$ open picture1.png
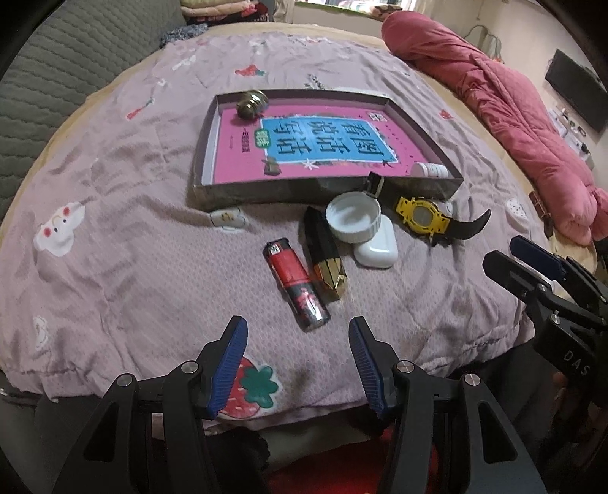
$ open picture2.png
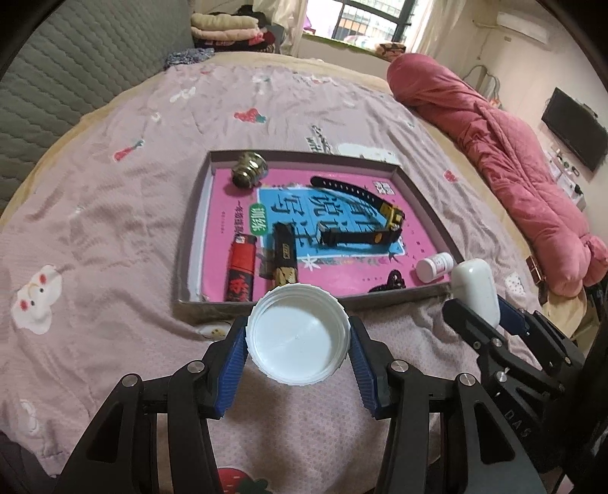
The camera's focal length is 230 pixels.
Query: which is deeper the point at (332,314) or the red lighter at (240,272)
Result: The red lighter at (240,272)
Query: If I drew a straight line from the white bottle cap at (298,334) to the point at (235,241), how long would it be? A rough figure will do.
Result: 0.14 meters
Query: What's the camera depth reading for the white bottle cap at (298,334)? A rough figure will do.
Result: 0.11 meters
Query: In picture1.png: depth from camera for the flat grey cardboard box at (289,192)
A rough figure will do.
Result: 0.21 meters
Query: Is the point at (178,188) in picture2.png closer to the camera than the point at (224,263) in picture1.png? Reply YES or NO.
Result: NO
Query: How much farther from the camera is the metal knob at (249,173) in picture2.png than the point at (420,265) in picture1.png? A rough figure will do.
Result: 0.04 meters
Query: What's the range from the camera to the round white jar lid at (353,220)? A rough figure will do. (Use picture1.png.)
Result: 0.21 meters
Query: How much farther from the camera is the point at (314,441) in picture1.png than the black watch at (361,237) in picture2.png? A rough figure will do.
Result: 0.23 meters
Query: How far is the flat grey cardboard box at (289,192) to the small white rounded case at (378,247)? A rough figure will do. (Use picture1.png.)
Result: 0.09 meters
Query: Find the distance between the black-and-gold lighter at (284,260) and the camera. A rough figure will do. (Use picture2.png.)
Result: 0.20 meters
